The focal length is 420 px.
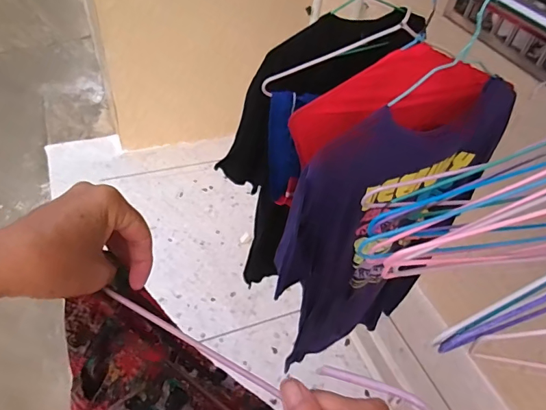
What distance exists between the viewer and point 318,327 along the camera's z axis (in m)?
0.97

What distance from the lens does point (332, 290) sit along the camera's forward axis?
82.3cm

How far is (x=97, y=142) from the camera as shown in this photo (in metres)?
2.08

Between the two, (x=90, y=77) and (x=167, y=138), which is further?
(x=90, y=77)

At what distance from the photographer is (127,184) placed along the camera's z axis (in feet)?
6.59

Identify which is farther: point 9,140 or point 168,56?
point 9,140

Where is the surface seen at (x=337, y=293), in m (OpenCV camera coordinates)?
(0.132, 0.182, 0.862)

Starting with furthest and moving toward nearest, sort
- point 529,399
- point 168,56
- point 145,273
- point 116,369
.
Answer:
point 168,56 → point 529,399 → point 116,369 → point 145,273

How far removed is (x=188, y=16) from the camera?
1687mm

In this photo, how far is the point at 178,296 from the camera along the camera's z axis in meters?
1.58

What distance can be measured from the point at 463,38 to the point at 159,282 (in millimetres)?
1325

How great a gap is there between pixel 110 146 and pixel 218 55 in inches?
28.72

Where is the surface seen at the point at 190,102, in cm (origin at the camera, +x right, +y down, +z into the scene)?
(-38.5, -47.5, 194.6)

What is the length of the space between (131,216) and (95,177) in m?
1.88

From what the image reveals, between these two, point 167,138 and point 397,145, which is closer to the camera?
point 397,145

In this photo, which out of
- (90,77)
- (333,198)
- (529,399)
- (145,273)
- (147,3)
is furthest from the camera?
(90,77)

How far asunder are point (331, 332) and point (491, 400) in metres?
0.75

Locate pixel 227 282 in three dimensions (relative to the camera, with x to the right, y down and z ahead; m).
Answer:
(-0.179, 0.304, 1.637)

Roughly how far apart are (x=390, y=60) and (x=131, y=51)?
1439 millimetres

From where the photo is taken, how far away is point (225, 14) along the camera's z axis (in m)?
1.70

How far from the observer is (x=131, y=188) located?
78.33 inches

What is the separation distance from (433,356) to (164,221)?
1.18 metres

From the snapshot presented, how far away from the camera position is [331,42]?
2.183 feet
